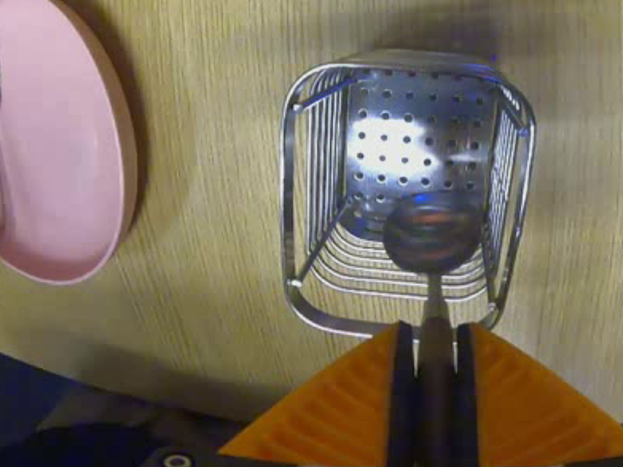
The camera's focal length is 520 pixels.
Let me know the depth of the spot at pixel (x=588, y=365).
approximately 28.8 cm
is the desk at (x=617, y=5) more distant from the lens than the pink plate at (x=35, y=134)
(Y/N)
N
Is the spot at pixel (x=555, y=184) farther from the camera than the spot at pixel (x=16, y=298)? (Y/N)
N
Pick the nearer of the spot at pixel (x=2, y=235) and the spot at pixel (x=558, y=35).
the spot at pixel (x=558, y=35)
